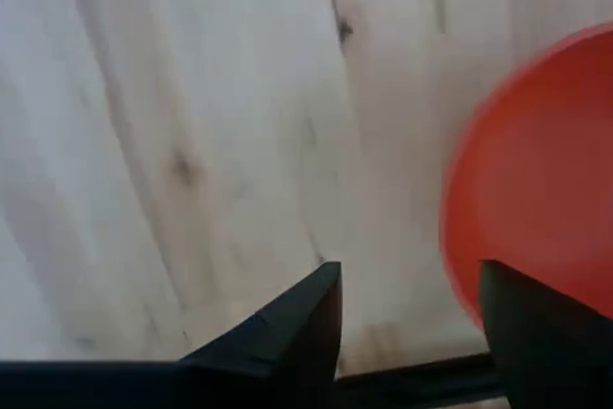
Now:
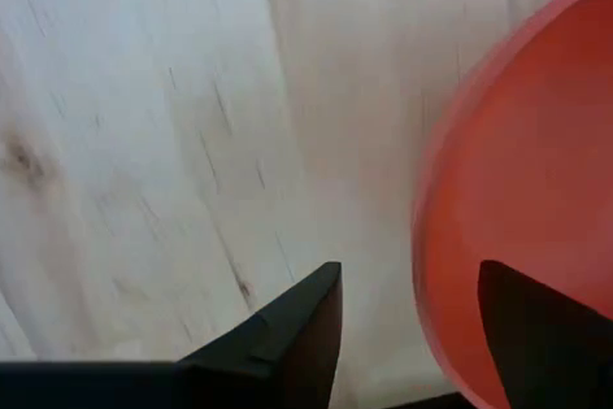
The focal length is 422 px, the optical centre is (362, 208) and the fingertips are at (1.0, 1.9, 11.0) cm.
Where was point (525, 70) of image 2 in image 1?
[522, 99]
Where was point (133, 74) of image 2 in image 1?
[253, 108]
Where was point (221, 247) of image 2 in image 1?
[305, 230]
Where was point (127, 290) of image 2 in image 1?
[241, 262]
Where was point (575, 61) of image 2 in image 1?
[562, 96]
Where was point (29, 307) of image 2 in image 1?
[178, 272]
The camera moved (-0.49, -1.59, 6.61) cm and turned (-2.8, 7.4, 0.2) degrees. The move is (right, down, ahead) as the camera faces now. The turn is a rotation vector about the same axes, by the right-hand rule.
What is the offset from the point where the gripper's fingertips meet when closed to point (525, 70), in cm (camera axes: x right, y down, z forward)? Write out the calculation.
In image 1: (522, 99)
Lens distortion: small
Corrected for the turn = (522, 99) rotated by (2.8, -7.4, -0.2) degrees = (464, 81)
Parallax in x = 464 - 525 = -61 px
Pixels from centre = 464 - 362 = 102 px
Depth = (focal length × move right - pixels from centre × move ahead) / parallax = (422 × (-0.49) - 102 × 6.61) / (-61) = (-206.78 - 674.22) / (-61) = -881 / (-61) = 14.4 cm
Right of the camera = (x - centre x) × depth / focal length = (525 - 362) × 14.4 / 422 = 5.6 cm
Down from the camera = (y - centre y) × depth / focal length = (70 - 208) × 14.4 / 422 = -4.7 cm
From the fingertips = (right, down, depth) - fingertips = (5.6, -4.7, 14.4) - (1.0, 1.9, 11.0) = (4.6, -6.6, 3.4) cm
Between the fingers? no
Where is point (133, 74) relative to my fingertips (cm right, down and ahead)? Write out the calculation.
In image 1: (253, 108)
Lens distortion: small
Corrected for the turn = (253, 108) rotated by (2.8, -7.4, -0.2) degrees = (190, 82)
Parallax in x = 190 - 133 = 57 px
Pixels from centre = 190 - 362 = -172 px
Depth = (focal length × move right - pixels from centre × move ahead) / parallax = (422 × (-0.49) - (-172) × 6.61) / 57 = (-206.78 - (-1136.92)) / 57 = 930.14 / 57 = 16.3 cm
Right of the camera = (x - centre x) × depth / focal length = (133 - 362) × 16.3 / 422 = -8.8 cm
Down from the camera = (y - centre y) × depth / focal length = (74 - 208) × 16.3 / 422 = -5.2 cm
From the fingertips = (right, down, depth) - fingertips = (-8.8, -5.2, 16.3) - (1.0, 1.9, 11.0) = (-9.8, -7.1, 5.3) cm
Between the fingers? no
